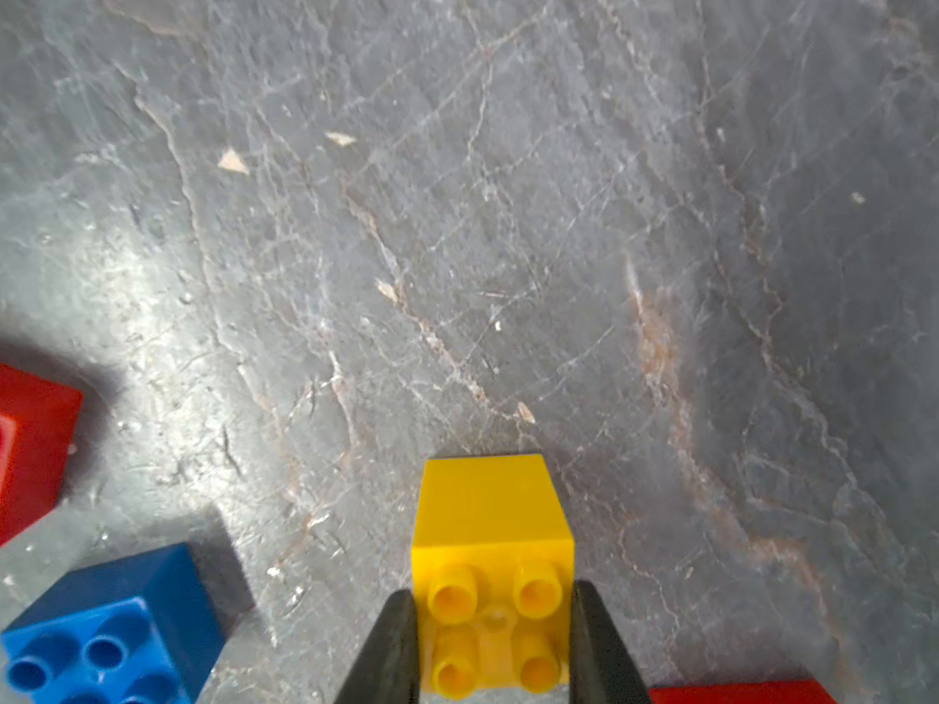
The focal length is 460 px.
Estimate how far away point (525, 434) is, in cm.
12.6
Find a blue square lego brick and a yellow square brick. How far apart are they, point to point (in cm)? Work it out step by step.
Blue square lego brick: at (112, 648), depth ≈ 10.4 cm
Yellow square brick: at (491, 545), depth ≈ 8.9 cm
Offset across the image ≈ 9.0 cm
Depth offset = 10.4 − 8.9 = 1.5 cm
Straight-line distance = √(offset across the image² + depth offset²) = √(9.0² + 1.5²) = 9.1 cm
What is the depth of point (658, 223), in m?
0.12
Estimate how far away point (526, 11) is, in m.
0.10
